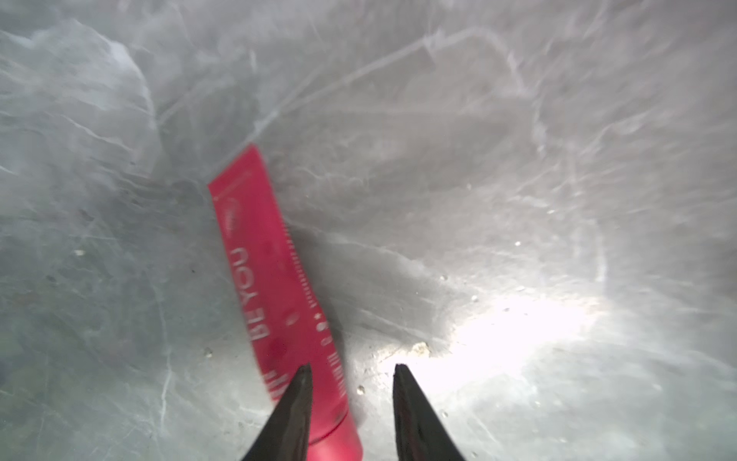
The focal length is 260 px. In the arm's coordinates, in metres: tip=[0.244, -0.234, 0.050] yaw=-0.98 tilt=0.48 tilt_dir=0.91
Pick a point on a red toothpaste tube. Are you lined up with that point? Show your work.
Red toothpaste tube: pixel (271, 271)
Going straight down, the gripper lands at: (370, 333)
Gap right in the image ≈ -0.045 m
Gap up in the image ≈ 0.032 m
Image right, in the arm's axes = (cos(yaw), sin(yaw)) = (cos(-0.98), sin(-0.98)) = (0.557, -0.830)
Image up, in the arm's axes = (-sin(yaw), cos(yaw)) = (0.830, 0.557)
Move = gap right * image right + gap up * image up = -0.045 * (0.557, -0.830) + 0.032 * (0.830, 0.557) = (0.001, 0.055) m
New position = tip + move = (0.244, -0.234) + (0.001, 0.055) = (0.245, -0.179) m
Length of the move = sqrt(0.001^2 + 0.055^2) = 0.055 m
Lined up (within 0.02 m)? 0.055 >= 0.02, so no
